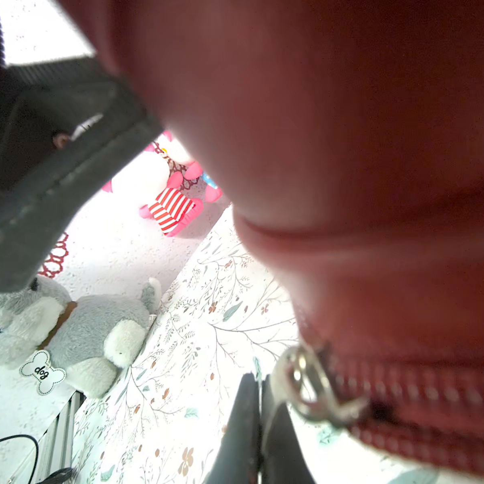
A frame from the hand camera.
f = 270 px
Can I get the width of the leg located at (92, 375)? 6.3 cm
How far is the grey plush dog from me, looking through this camera? 42.0 cm
Camera-to-leg located at (92, 375) range? 41.4 cm
Between the grey plush dog located at (92, 333) and the leg located at (92, 375), what's the distance? 5.8 cm
